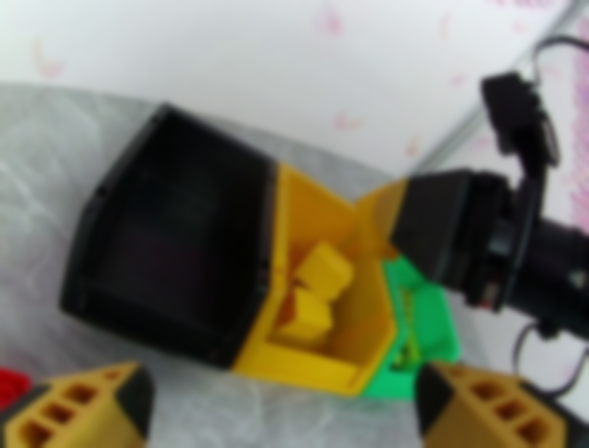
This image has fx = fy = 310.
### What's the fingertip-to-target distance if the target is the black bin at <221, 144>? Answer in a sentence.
The gap is 21.8 cm.

